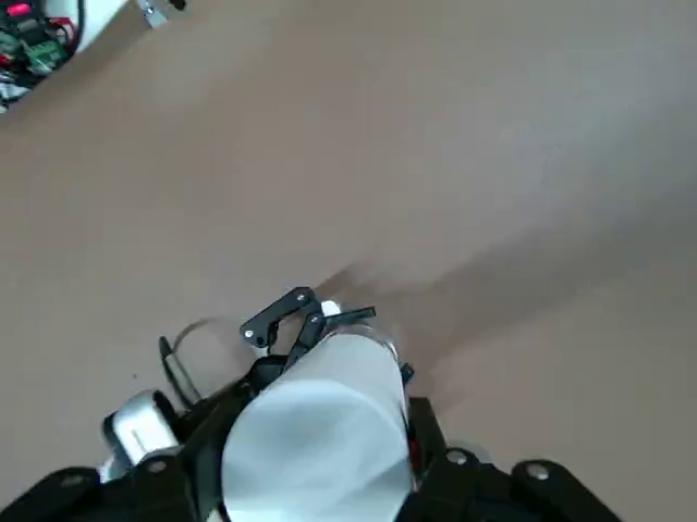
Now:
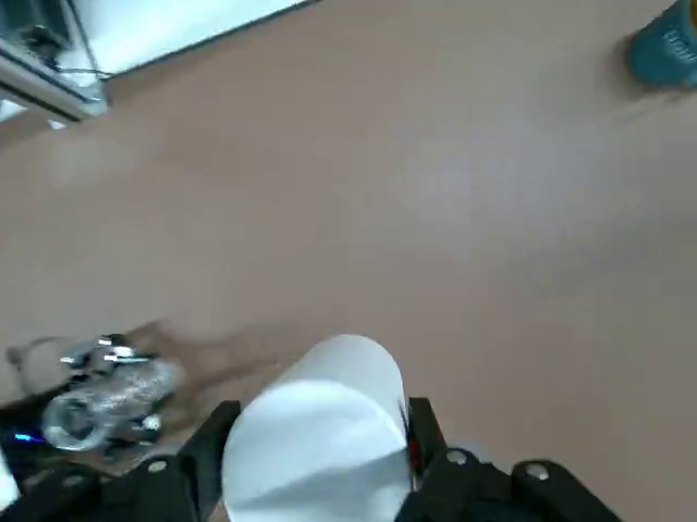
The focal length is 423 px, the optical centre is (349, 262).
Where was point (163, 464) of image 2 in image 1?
on the gripper
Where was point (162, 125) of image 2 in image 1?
out of view
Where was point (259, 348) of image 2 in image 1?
[523, 269]
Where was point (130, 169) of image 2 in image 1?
[268, 53]
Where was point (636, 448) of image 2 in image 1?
out of view
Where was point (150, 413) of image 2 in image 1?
hidden
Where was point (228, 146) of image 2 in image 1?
out of view
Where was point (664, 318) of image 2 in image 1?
out of view
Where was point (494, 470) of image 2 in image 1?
on the gripper
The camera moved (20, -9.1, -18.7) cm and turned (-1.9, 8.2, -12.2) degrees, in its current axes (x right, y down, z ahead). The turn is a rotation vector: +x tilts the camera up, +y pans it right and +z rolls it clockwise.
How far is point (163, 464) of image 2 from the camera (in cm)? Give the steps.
Match in image 1: it moves with the camera, so can't triangulate
Depth by eye ≈ 10.3 cm
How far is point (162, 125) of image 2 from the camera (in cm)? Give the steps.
Match in image 1: out of view, so can't triangulate
Depth by eye ≈ 53.4 cm
